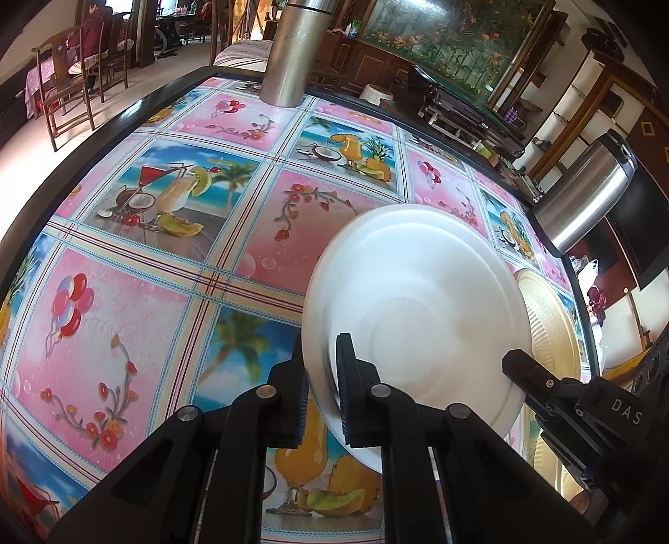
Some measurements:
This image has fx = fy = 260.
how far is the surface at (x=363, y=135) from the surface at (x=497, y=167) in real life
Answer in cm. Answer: 188.1 centimetres.
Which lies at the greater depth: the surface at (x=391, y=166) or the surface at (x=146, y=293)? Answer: The surface at (x=391, y=166).
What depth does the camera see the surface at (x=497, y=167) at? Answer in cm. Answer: 151.7 centimetres.
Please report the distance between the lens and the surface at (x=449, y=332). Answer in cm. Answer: 16.9 centimetres.
